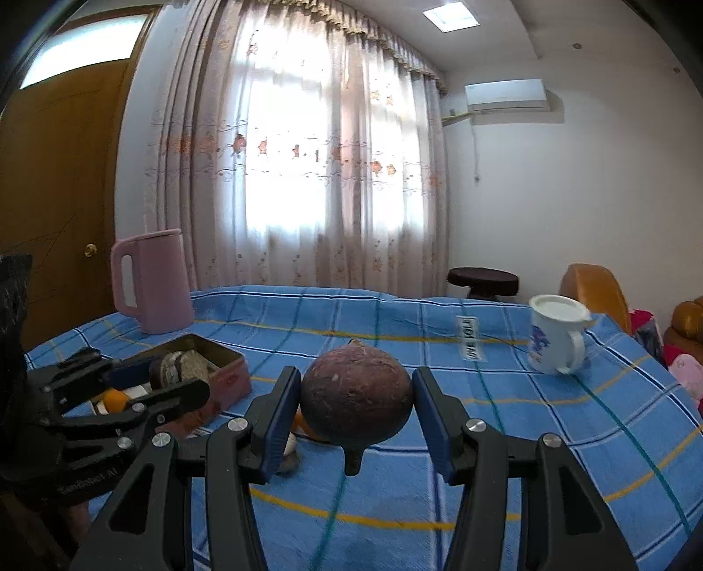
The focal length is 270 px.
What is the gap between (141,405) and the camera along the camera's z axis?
0.094m

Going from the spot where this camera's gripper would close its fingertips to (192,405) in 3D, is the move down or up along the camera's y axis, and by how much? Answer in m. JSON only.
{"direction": "down", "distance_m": 0.022}

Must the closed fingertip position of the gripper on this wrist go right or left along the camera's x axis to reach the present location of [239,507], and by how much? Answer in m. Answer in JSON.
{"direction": "left", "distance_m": 0.027}

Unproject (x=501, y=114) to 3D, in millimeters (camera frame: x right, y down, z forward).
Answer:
(1389, -1781, 1806)

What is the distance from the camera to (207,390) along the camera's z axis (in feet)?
0.444

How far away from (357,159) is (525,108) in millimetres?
1780

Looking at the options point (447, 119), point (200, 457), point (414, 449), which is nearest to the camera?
point (200, 457)

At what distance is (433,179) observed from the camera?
2.177 meters

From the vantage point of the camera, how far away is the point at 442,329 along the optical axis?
43.0 centimetres

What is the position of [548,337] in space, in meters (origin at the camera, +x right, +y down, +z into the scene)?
(0.268, 0.048, 0.300)

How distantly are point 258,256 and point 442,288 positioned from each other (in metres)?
1.838

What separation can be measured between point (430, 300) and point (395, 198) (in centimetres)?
166.5

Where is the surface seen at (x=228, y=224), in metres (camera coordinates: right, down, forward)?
(-0.583, -0.359, 1.114)

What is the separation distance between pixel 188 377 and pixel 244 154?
124.7 centimetres

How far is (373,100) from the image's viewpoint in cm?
153.3

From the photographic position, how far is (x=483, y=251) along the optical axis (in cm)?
231.8

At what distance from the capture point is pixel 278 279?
1.390 metres

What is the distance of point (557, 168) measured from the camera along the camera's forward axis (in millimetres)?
1619

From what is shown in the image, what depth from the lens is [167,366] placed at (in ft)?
0.430

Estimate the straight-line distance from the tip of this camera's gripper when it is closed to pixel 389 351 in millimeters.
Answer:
284

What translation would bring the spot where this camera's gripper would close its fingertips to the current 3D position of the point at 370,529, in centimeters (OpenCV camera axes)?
(1.0, 12.1, 0.8)

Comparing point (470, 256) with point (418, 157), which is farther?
point (470, 256)

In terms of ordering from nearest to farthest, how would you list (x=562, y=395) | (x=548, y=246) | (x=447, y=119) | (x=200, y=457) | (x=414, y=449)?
(x=200, y=457), (x=414, y=449), (x=562, y=395), (x=548, y=246), (x=447, y=119)

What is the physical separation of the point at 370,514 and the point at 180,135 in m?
1.327

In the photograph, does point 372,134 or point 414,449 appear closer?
point 414,449

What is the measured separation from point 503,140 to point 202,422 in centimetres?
279.8
